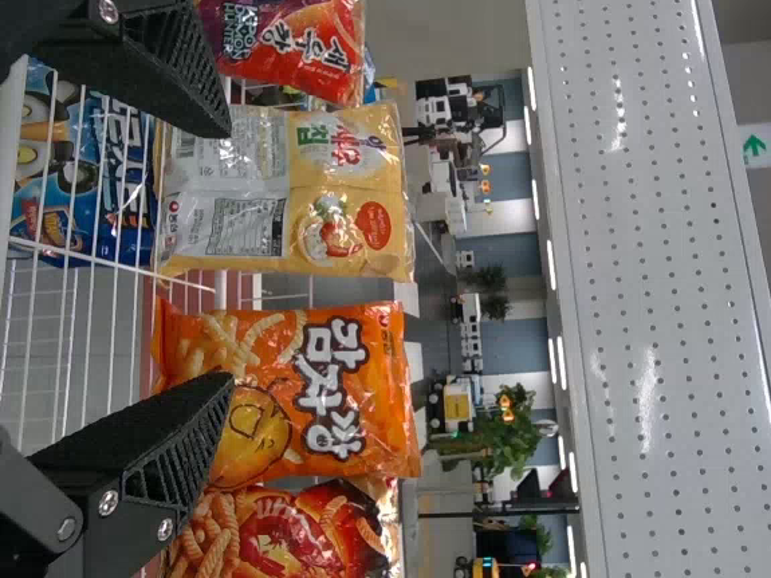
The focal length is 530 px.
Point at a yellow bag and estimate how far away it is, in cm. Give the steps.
Location: (288, 196)
Edges: (161, 192), (404, 192)
Size in the image = 404 - 161 = 243 px
True size ≈ 21.3 cm
Distance from the camera = focal length * true size / size in the image = 530 * 21.3 / 243 = 46.5 cm
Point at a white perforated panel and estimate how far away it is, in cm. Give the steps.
Location: (656, 256)
Edges: (558, 283), (760, 255)
Size in the image = sqrt((760 - 558)^2 + (283 - 255)^2) = 204 px
True size ≈ 18.8 cm
Distance from the camera = focal length * true size / size in the image = 530 * 18.8 / 204 = 48.8 cm
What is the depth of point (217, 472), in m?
0.417
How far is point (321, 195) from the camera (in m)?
0.474
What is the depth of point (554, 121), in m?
0.533
